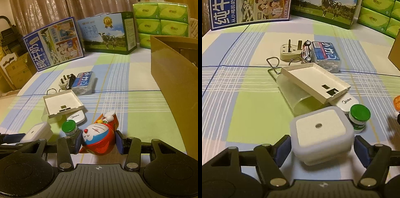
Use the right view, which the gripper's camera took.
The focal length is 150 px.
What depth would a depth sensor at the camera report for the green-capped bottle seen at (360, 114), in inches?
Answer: 8.1 inches
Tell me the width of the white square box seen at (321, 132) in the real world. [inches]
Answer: 2.3 inches
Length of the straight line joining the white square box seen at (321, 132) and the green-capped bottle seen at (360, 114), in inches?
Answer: 3.3 inches
